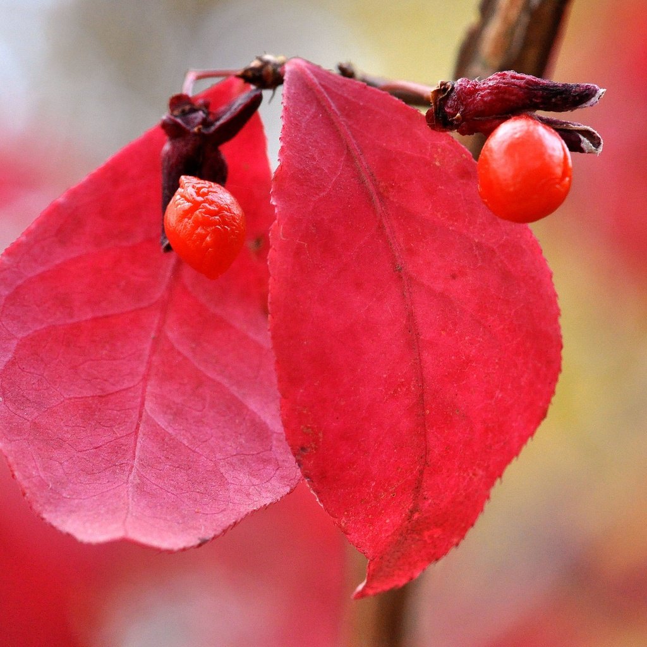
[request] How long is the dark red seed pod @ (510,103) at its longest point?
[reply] 10 mm
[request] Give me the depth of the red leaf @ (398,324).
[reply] 68 mm
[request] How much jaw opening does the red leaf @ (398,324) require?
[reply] 19 mm
